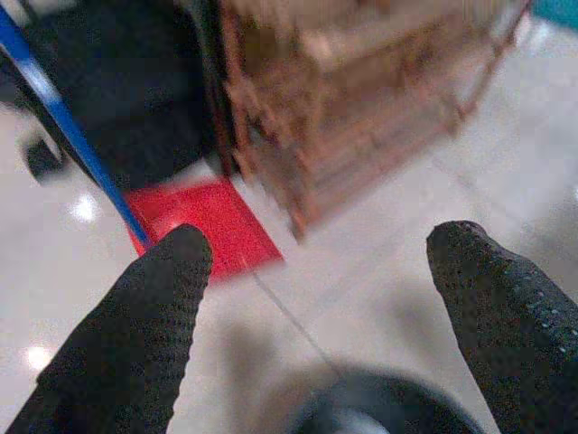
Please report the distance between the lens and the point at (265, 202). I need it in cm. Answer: About 81.0cm.
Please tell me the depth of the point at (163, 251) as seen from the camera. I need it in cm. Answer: About 8.4cm.
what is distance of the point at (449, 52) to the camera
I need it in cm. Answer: About 74.7cm.
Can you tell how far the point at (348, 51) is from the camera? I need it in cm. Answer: About 40.0cm.
